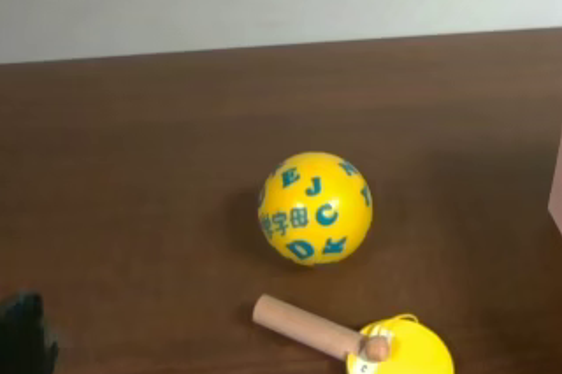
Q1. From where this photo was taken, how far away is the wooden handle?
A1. 0.287 m

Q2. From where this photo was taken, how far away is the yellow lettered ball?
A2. 0.321 m

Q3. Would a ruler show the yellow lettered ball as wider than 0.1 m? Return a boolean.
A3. False

